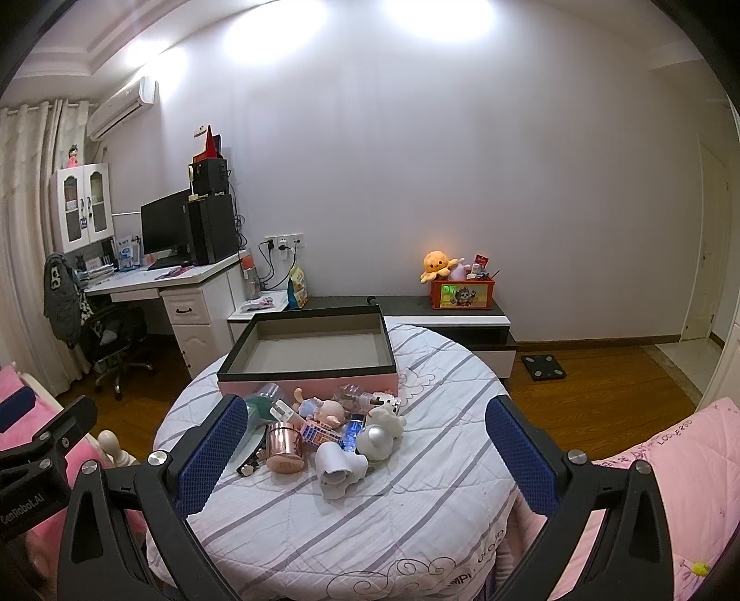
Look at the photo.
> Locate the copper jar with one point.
(x=285, y=446)
